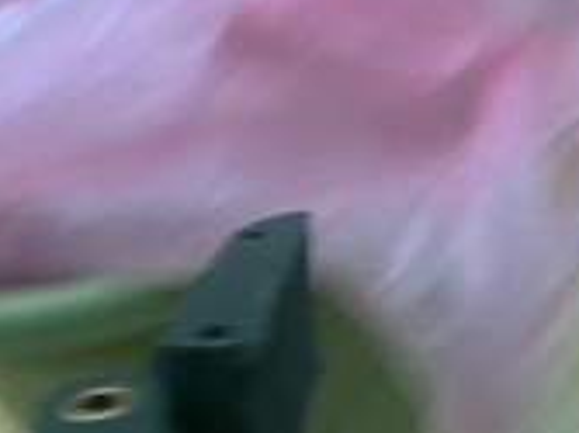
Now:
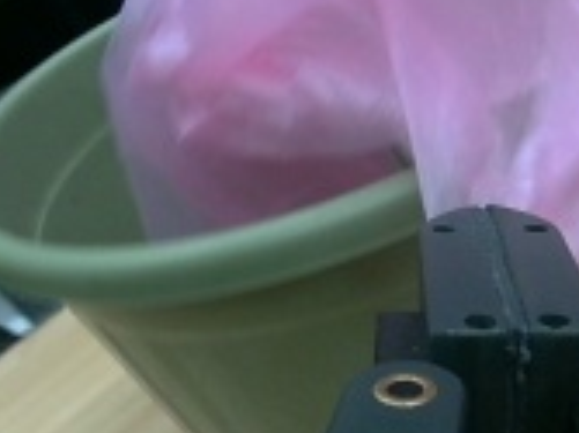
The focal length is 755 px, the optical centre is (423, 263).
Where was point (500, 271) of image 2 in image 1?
moved
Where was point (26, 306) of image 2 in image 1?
out of view
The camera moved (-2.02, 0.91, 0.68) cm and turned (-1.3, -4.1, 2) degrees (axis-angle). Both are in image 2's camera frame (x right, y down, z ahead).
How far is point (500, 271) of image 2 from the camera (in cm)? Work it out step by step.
In image 1: it moved, so can't triangulate
Depth by eye: about 9.7 cm
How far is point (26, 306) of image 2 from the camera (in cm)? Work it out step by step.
In image 1: out of view, so can't triangulate
Depth by eye: about 174.9 cm
